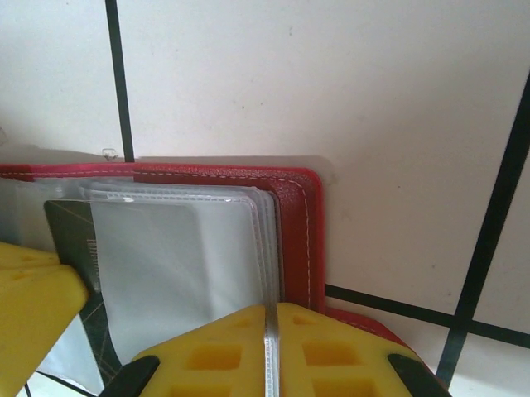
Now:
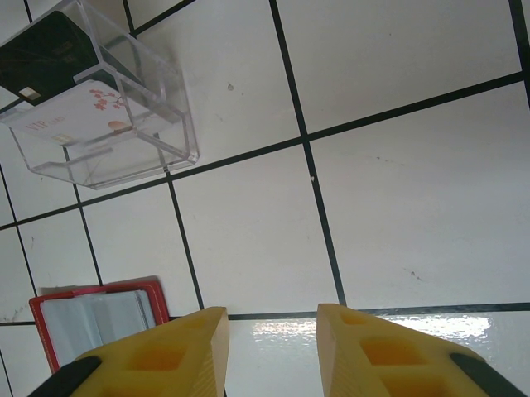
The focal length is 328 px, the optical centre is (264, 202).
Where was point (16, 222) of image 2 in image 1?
out of view
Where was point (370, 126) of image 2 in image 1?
out of view
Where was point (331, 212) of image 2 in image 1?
out of view
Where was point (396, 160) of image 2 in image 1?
out of view
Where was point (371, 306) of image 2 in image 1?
out of view
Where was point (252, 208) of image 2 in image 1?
out of view
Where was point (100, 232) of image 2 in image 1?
out of view
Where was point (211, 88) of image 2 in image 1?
out of view
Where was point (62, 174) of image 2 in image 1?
out of view
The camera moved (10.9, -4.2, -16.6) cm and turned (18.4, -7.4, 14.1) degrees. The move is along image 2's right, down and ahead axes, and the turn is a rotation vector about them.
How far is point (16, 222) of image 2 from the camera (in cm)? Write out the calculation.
In image 1: out of view, so can't triangulate
Depth by eye ≈ 31.2 cm
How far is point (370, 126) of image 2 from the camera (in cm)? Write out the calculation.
In image 1: out of view, so can't triangulate
Depth by eye ≈ 16.3 cm
